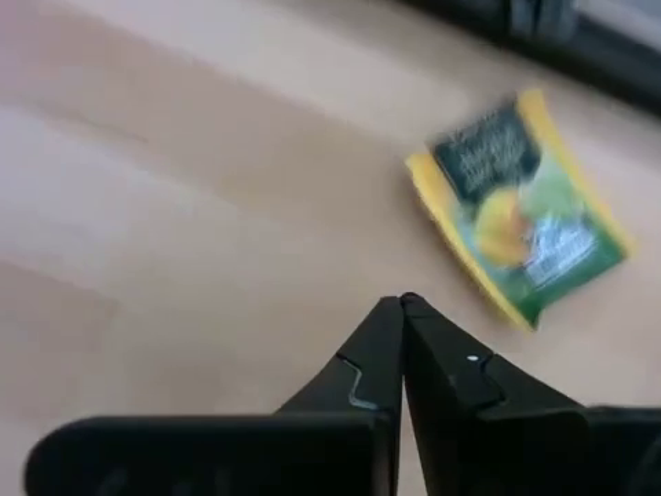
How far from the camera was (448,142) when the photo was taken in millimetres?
162

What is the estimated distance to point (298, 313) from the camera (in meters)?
0.155

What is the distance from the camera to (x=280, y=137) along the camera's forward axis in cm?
16.3

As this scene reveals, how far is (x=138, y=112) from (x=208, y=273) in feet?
0.200

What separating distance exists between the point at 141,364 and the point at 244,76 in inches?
4.12

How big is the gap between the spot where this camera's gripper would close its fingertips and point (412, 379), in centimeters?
2.0

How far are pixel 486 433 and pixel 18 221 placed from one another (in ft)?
0.513

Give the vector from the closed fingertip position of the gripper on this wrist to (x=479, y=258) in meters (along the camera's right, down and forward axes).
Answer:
(0.034, -0.015, 0.048)

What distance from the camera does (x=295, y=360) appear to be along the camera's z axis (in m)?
0.153

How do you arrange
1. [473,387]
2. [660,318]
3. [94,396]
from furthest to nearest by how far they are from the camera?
1. [660,318]
2. [94,396]
3. [473,387]

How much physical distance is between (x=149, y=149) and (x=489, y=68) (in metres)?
0.131

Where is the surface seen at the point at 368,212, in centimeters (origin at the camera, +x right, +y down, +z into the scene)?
(1.4, -1.3, 16.2)

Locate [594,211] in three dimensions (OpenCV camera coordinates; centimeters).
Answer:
(10.2, -1.4, 16.5)

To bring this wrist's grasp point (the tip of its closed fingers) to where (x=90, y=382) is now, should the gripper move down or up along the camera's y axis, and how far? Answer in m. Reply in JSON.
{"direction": "down", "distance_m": 0.024}

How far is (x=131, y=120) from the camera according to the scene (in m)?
0.159

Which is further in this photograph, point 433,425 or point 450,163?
point 450,163

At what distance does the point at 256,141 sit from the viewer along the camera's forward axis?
0.162 meters

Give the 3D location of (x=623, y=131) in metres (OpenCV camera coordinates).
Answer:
(0.121, -0.048, 0.176)

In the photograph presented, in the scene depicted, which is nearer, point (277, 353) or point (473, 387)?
point (473, 387)

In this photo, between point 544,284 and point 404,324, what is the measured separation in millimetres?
94

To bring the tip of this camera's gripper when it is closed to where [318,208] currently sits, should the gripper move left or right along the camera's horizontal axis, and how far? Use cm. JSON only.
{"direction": "left", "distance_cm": 2.3}

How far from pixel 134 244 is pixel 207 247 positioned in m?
0.023

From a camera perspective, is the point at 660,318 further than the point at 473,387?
Yes

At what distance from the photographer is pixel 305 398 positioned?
62 millimetres

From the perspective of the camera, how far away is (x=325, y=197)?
0.162m

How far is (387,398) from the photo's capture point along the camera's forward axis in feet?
0.201

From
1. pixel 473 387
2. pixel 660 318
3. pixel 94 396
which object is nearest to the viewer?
pixel 473 387
